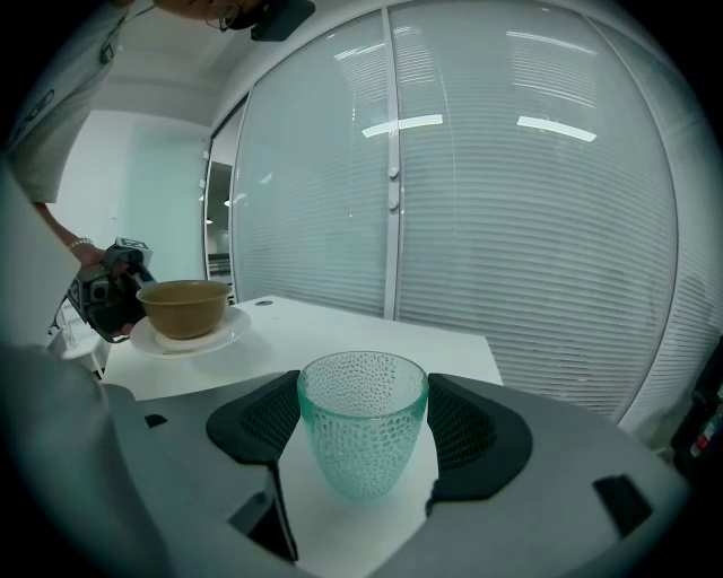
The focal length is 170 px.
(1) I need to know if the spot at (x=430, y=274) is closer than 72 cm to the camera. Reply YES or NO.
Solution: YES
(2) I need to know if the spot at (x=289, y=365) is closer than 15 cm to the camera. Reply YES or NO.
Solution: NO
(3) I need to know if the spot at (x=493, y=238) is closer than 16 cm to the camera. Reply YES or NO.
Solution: NO
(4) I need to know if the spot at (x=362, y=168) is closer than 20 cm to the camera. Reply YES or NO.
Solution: NO
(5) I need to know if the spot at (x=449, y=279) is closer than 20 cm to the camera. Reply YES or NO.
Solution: NO
